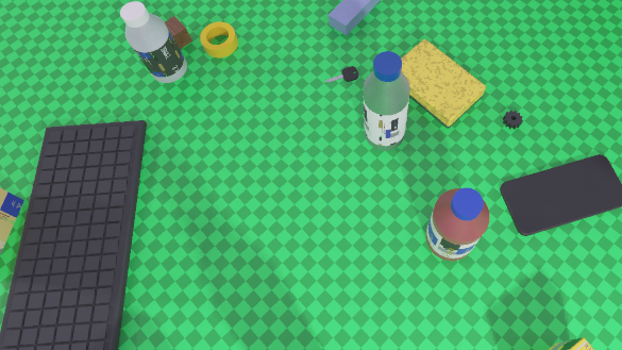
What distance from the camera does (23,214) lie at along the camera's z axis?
0.68m

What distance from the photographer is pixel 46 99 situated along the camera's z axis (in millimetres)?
742

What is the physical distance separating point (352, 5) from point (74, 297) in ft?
1.69

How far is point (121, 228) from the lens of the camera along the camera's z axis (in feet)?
2.10

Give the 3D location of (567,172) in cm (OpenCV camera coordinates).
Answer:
(32.2, -0.2, 60.5)

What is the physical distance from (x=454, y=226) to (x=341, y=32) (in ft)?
1.19

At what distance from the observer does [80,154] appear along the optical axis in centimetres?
68.6

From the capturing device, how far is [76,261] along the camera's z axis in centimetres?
62.9

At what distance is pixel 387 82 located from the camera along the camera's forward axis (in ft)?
1.73

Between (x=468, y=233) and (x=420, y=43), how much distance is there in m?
0.30

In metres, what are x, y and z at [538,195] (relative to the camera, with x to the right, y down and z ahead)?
(0.280, 0.025, 0.599)

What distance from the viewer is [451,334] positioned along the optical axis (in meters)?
0.56

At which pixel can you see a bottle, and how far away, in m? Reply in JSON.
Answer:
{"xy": [456, 223], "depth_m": 0.499}

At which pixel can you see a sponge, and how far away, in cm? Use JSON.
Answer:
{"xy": [440, 83], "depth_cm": 65.2}

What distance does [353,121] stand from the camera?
0.68 meters

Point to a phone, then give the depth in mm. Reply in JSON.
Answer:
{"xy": [564, 195], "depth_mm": 596}
